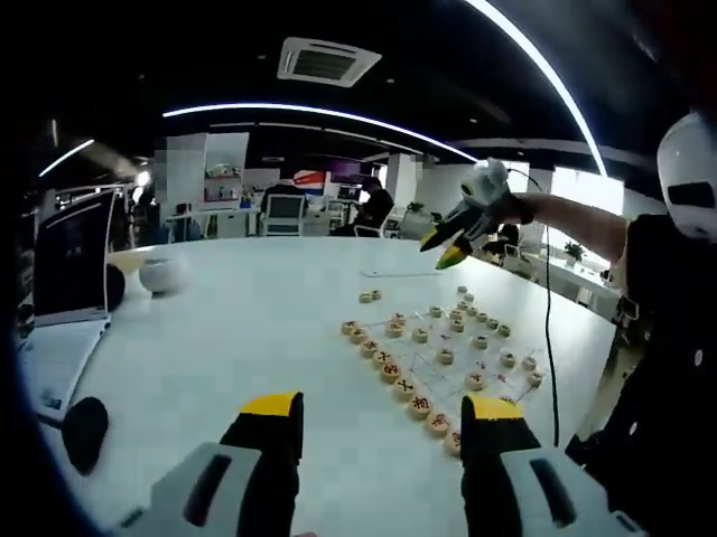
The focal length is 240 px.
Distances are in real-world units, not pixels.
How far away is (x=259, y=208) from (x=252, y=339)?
3.08m

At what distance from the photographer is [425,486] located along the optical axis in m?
0.14

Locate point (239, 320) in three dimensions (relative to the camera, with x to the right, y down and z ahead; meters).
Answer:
(-0.225, 0.052, 0.341)

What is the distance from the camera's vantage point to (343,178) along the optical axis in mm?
3131

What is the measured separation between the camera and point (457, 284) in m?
0.67

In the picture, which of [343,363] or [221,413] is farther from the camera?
[343,363]

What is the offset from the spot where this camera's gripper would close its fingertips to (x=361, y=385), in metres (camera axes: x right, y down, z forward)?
(-0.014, 0.061, 0.134)

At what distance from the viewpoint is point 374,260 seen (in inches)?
31.45

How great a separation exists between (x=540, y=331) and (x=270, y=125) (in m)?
5.53

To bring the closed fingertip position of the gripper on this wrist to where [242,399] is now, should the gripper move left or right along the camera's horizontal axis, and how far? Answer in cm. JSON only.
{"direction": "left", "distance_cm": 13.9}

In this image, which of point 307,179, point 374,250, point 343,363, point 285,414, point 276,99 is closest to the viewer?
point 285,414

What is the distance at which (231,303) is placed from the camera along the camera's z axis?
388mm

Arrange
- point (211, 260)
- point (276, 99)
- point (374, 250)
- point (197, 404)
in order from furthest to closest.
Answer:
point (276, 99), point (374, 250), point (211, 260), point (197, 404)

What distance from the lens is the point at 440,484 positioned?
0.14 metres

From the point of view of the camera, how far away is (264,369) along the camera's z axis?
0.25 m

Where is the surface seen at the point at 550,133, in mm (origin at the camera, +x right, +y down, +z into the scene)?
(2831, -2522, 2394)

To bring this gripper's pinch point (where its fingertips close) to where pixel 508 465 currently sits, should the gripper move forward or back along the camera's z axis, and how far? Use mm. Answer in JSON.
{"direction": "back", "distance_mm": 76}

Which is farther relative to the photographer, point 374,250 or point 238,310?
point 374,250

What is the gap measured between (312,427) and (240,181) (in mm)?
3979

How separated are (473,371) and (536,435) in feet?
0.44

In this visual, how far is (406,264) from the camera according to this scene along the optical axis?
0.80 m

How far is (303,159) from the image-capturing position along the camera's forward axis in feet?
17.28

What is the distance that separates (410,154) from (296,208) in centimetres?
461.5

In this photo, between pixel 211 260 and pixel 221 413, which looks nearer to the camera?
pixel 221 413

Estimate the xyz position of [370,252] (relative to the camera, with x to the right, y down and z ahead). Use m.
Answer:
(-0.021, -0.142, 0.903)

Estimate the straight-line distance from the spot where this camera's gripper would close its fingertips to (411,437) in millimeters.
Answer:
122

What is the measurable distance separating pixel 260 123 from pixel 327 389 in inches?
212.28
